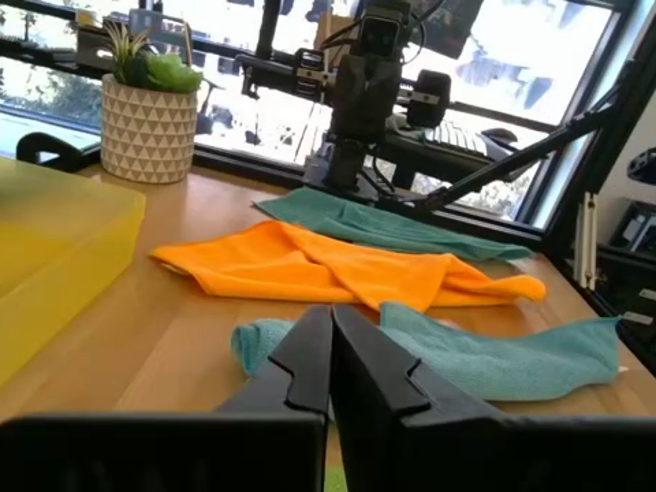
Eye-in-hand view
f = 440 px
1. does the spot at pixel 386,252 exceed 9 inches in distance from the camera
Yes.
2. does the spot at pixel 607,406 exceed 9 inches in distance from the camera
Yes.
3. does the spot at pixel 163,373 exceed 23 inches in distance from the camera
No.
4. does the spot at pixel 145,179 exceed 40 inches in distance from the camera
No.
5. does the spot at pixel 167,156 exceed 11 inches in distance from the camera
Yes.
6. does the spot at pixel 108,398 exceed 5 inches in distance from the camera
Yes.
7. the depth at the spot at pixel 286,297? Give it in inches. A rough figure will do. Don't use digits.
Seventeen inches.
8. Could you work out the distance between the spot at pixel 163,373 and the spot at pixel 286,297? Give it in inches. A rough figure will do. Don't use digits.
Six inches.
